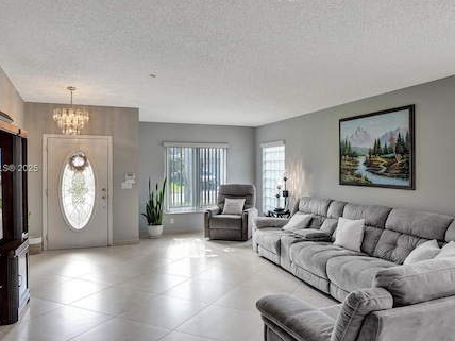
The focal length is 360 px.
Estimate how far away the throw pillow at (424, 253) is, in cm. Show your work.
Endpoints: (402, 263), (439, 246)
Physical size: about 40.2 cm
Size in the image = sqrt((439 - 402)^2 + (263 - 246)^2) = 41 px
Distance = focal length * physical size / size in the image = 360 * 40.2 / 41 = 353.0 cm
